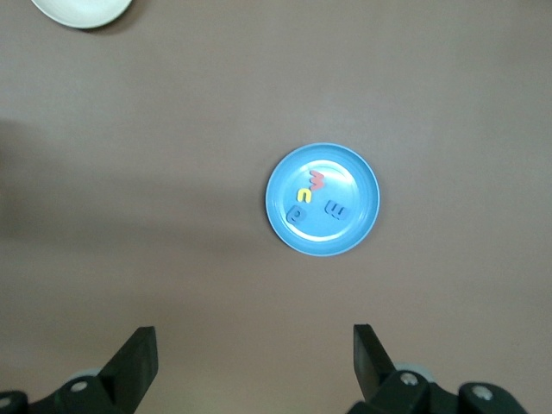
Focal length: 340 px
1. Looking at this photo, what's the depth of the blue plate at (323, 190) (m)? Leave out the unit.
0.59
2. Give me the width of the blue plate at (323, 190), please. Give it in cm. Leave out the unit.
20
